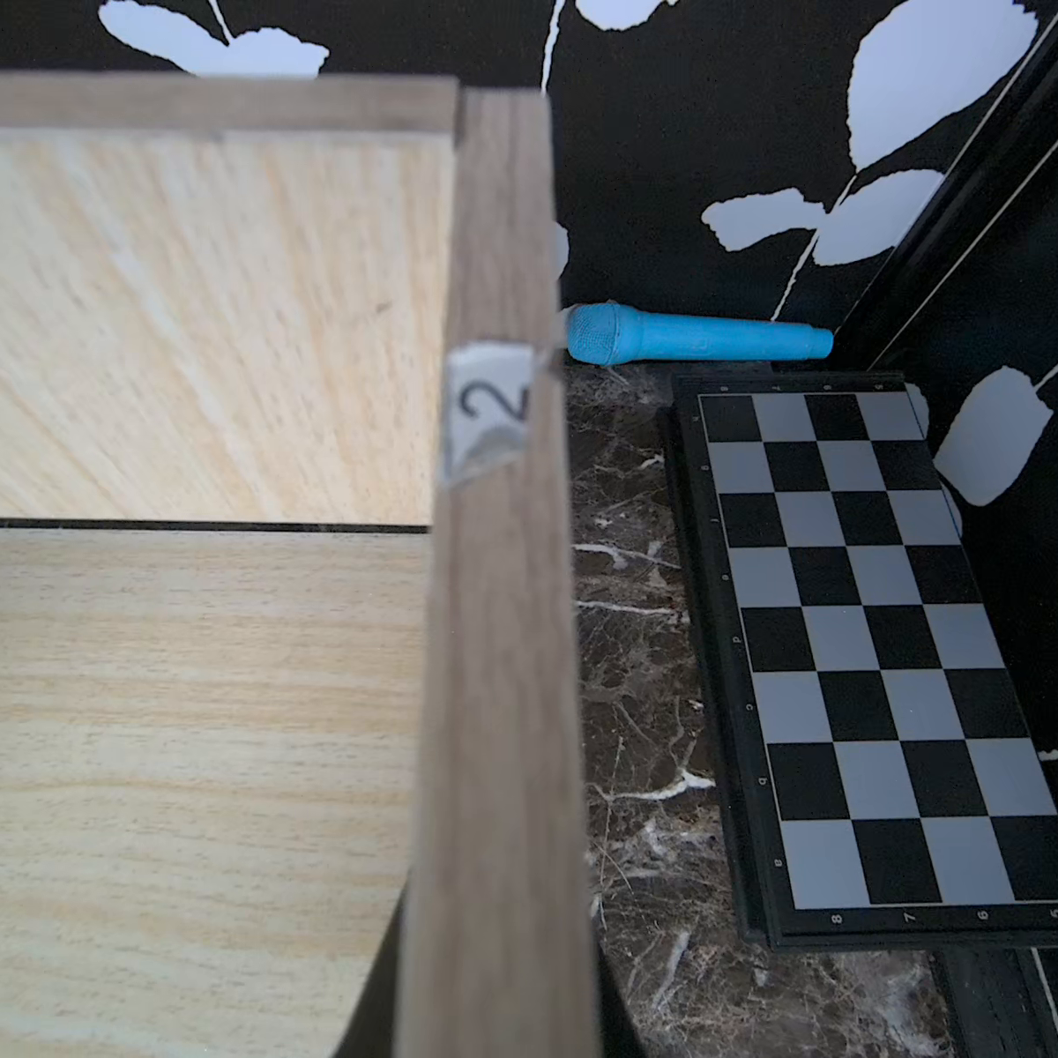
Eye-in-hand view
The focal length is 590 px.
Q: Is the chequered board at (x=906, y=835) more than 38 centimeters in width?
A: no
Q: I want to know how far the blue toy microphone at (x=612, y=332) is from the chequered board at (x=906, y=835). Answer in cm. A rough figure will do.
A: 37 centimeters
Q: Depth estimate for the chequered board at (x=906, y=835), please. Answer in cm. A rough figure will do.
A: 33 centimeters
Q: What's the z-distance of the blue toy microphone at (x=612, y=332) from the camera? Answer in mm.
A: 481 millimeters
